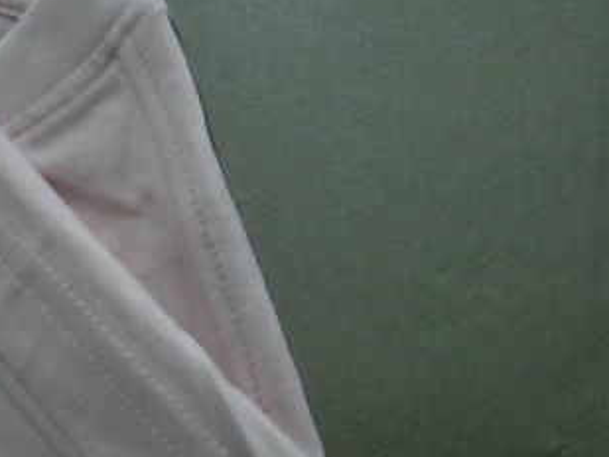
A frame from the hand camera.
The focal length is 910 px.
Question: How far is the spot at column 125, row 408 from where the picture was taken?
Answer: 15.9 centimeters

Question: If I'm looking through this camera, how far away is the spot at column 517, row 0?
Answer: 17.3 centimeters

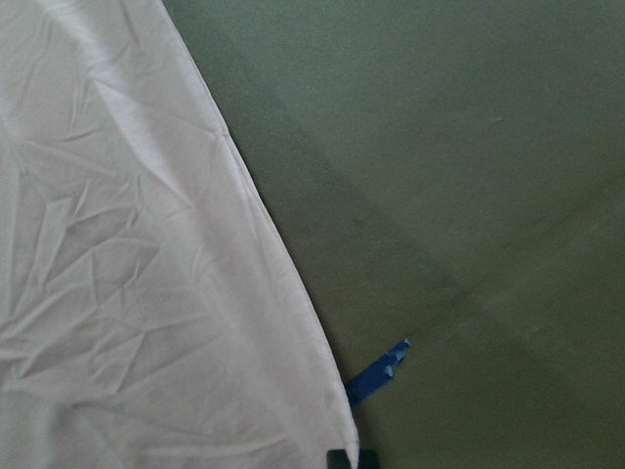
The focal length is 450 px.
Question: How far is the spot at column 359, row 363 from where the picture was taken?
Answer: 19.6 centimeters

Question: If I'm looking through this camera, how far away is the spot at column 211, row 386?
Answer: 20.5 centimeters

